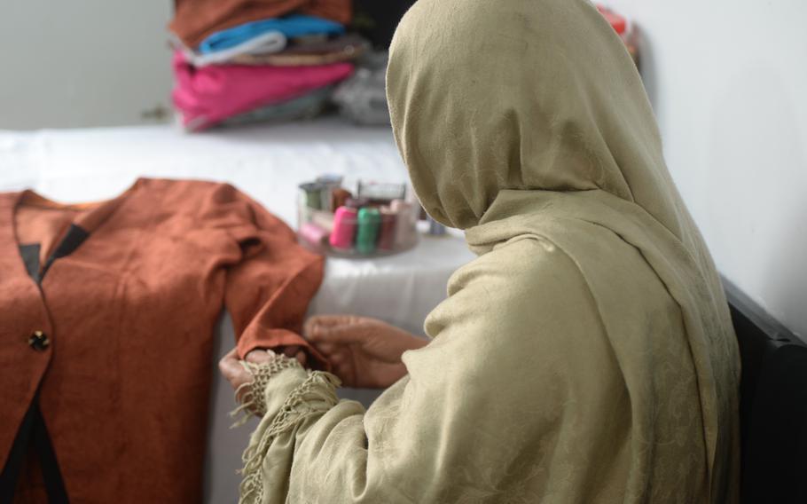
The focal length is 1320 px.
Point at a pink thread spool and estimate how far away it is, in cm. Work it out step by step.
Position in the image: (403, 224)
Endpoints: (401, 200), (405, 247)
Span in the image = √((405 − 401)² + (247 − 200)²) = 47 px
Real span ≈ 6.9 cm
Distance = focal length × real span ÷ span in the image = 1320 × 6.9 ÷ 47 = 193.8 cm
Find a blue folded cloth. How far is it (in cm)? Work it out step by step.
Position in the image: (270, 25)
Endpoints: (199, 44), (341, 25)
Span in the image = √((341 − 199)² + (44 − 25)²) = 143 px
Real span ≈ 28.4 cm
Distance = focal length × real span ÷ span in the image = 1320 × 28.4 ÷ 143 = 262.2 cm
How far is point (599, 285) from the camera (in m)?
1.311
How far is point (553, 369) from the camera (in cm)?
130.7
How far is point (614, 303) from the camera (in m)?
1.311
